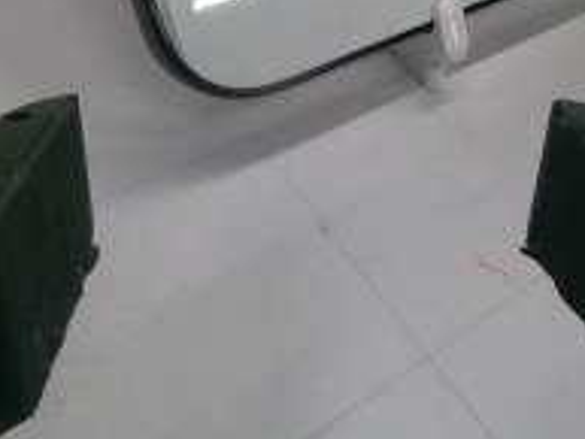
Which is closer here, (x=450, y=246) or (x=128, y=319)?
(x=128, y=319)

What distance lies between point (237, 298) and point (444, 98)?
122 mm

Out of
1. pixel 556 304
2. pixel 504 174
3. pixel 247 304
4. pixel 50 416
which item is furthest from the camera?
pixel 504 174

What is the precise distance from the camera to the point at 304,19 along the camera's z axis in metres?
0.206

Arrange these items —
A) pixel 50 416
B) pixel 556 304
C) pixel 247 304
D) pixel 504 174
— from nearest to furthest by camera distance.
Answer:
pixel 50 416 < pixel 247 304 < pixel 556 304 < pixel 504 174

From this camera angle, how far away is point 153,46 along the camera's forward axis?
0.611 ft

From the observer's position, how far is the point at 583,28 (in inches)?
11.94

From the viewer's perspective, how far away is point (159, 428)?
169 millimetres

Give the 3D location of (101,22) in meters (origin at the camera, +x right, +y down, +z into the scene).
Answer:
(-0.072, -0.074, 0.243)

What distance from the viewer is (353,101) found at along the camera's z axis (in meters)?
0.247

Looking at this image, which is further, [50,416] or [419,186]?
[419,186]

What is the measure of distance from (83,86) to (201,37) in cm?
5.9

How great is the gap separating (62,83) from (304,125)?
0.281 feet

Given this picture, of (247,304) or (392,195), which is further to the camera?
(392,195)

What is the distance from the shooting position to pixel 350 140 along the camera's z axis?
23.6 cm

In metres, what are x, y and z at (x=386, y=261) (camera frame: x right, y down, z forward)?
(0.030, 0.013, 0.211)

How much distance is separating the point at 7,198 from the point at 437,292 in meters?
0.155

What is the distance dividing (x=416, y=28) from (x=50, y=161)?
173mm

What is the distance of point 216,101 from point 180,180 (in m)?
0.038

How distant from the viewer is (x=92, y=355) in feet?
0.574

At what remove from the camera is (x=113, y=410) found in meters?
0.169

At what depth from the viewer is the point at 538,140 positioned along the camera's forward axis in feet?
0.840

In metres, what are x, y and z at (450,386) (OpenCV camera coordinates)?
(0.045, 0.048, 0.192)
